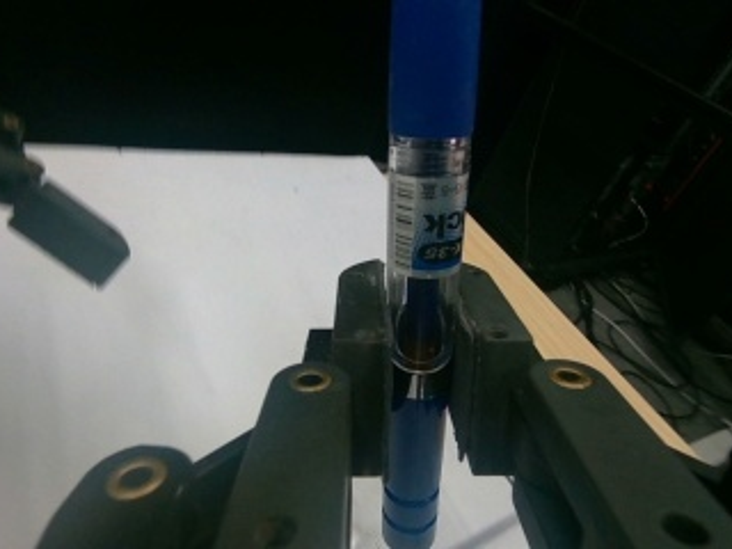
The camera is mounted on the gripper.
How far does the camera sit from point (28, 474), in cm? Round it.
Close to 21 centimeters.
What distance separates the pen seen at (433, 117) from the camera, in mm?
The pen seen at (433, 117) sits about 68 millimeters away.
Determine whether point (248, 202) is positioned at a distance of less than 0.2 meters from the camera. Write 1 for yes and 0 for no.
0
